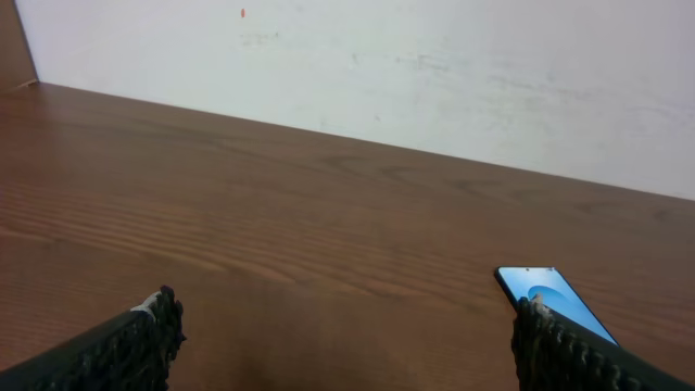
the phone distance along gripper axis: 21.2cm.
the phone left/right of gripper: Right.
